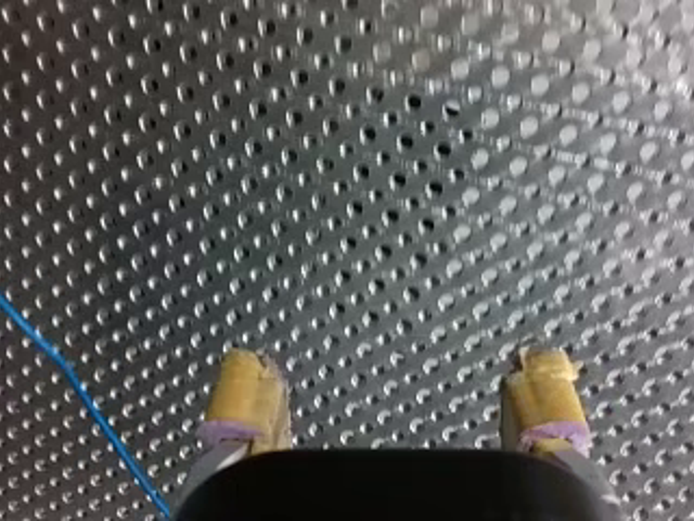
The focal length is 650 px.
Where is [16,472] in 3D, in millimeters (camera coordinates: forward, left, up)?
(460, 225, -145)

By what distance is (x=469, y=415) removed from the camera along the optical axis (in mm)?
378

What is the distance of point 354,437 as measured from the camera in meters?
0.399

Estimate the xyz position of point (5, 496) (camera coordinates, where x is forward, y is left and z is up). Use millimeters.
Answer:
(469, 238, -164)

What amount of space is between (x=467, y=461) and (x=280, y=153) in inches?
11.33

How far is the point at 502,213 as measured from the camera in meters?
0.340

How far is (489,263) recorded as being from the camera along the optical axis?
0.349 metres

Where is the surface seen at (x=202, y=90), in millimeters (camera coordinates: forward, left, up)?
(355, 76, 90)

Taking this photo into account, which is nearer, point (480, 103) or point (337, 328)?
point (480, 103)

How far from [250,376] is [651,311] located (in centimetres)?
27.6

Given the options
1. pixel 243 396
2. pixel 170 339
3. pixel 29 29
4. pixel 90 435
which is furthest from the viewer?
pixel 90 435

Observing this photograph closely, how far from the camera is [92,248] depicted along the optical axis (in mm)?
396

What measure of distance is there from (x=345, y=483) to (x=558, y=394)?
53 millimetres

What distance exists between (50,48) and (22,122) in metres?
0.046

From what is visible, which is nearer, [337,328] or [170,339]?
[337,328]

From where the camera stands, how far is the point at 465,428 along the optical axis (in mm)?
381

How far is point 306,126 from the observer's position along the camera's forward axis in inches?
13.73

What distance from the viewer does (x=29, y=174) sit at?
0.391m

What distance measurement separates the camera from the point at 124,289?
1.313 feet

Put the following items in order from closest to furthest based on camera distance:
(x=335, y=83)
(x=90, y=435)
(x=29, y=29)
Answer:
(x=335, y=83) < (x=29, y=29) < (x=90, y=435)

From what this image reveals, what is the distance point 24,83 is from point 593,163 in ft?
1.011

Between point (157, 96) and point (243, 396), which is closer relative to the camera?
point (243, 396)

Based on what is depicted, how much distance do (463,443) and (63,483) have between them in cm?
27.3
